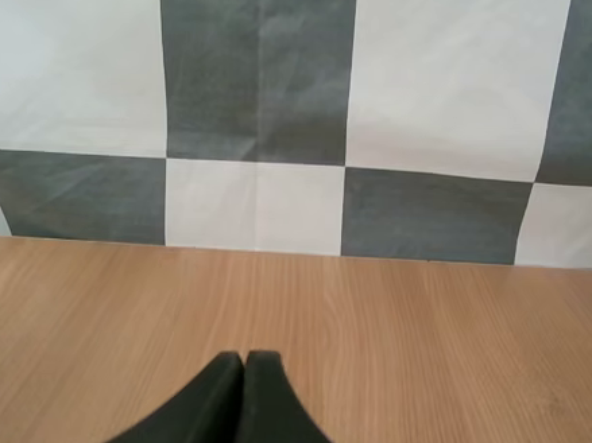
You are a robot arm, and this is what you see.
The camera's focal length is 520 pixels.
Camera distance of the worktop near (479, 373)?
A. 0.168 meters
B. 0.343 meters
B

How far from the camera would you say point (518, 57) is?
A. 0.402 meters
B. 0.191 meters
A

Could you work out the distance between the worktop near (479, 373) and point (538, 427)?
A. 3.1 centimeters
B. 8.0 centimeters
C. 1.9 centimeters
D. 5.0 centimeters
D

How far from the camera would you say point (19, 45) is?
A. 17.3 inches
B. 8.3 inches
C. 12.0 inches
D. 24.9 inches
A

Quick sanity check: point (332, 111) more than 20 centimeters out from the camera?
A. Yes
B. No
A

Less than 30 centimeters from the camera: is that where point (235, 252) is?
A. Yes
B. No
B

